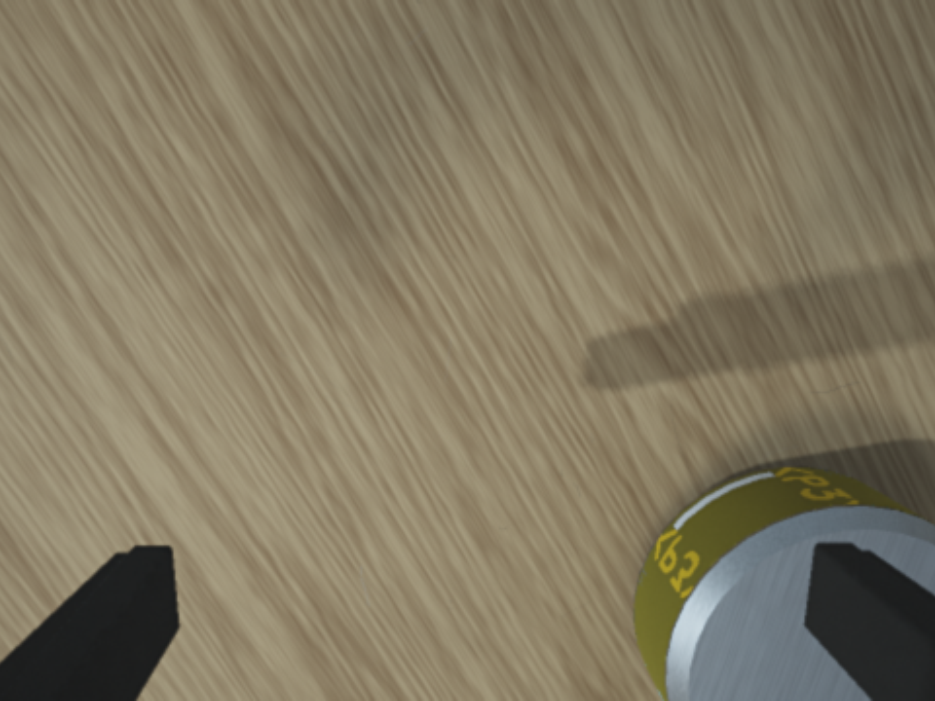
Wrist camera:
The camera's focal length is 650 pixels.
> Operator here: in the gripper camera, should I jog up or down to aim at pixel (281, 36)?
Should be up.
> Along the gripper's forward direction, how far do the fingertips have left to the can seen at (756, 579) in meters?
It's 0.047 meters.
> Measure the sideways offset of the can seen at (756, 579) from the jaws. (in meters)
Roughly 0.068 meters to the right.
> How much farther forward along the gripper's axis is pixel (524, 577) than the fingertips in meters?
0.082 meters.
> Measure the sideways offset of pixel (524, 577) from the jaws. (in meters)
It's 0.018 meters to the right.
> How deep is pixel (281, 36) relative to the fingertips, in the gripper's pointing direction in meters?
Close to 0.086 meters.
